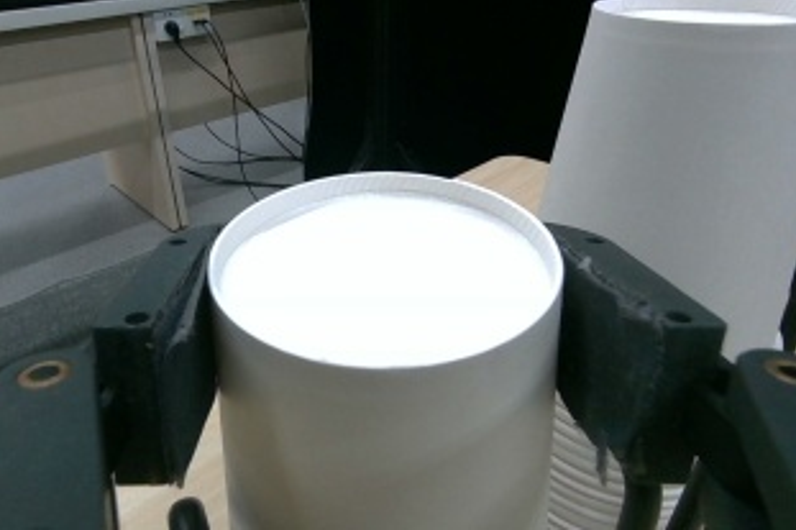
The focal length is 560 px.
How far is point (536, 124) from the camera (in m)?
1.178
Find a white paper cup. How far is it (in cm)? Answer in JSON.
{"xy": [385, 270], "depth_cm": 8.8}
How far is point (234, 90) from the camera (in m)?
1.683
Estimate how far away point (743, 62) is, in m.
0.111
